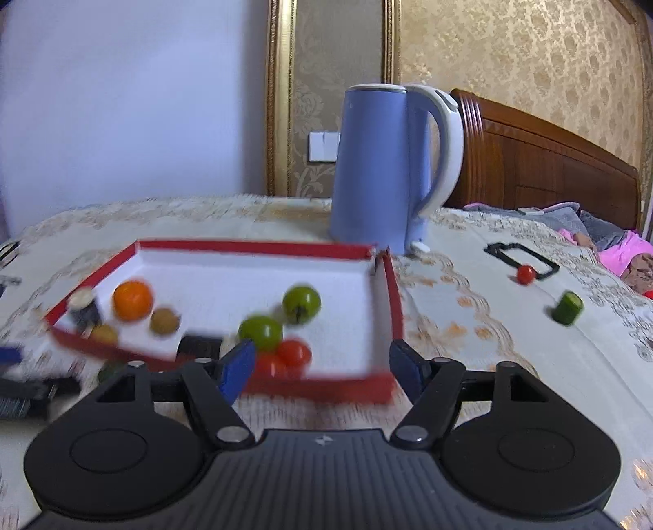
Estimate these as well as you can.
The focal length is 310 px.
From this photo, how wide is the red tomato located at x=293, y=352?
Answer:
About 2.4 centimetres
If I drew a straight line from the cherry tomato located at x=527, y=273 to the red tomato located at x=293, y=352, how long would it be?
Answer:
About 32.1 centimetres
which of the cherry tomato located at x=527, y=273 and the red tomato located at x=293, y=352 does the camera see from farther away
Answer:
The cherry tomato
